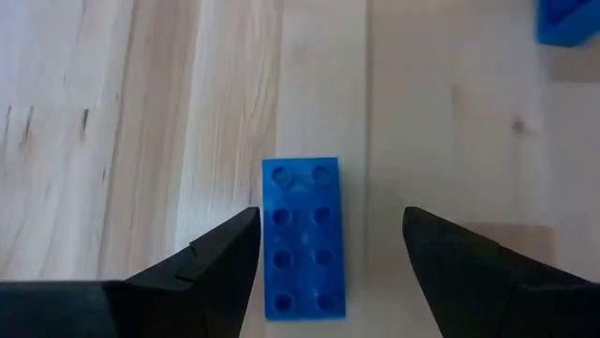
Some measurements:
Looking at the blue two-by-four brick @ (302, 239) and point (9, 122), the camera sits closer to the blue two-by-four brick @ (302, 239).
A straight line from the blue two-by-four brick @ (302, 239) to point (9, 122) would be 15.0 cm long.
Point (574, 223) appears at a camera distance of 14.5 cm.
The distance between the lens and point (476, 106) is 15.3 cm.
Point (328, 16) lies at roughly 15.8 cm from the camera.
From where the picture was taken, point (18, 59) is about 14.8 cm away.
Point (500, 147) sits 15.0 cm from the camera.
